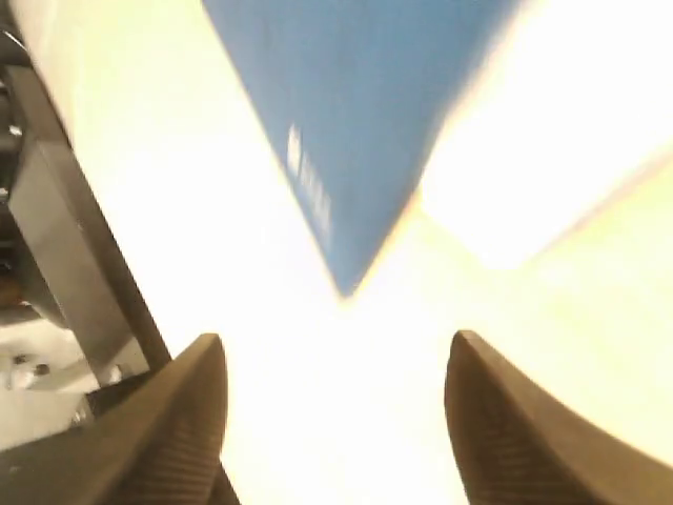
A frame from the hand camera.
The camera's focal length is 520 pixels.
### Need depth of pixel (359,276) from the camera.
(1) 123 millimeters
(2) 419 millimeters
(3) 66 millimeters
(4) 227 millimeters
4

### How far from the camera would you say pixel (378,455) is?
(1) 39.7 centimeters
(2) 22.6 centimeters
2

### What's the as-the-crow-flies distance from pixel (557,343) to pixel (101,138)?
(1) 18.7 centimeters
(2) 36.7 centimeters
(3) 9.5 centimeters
2

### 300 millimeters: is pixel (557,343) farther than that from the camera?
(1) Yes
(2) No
2

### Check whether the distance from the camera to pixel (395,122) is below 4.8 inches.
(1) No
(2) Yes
1

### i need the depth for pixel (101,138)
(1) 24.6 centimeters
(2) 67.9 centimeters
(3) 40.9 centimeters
3

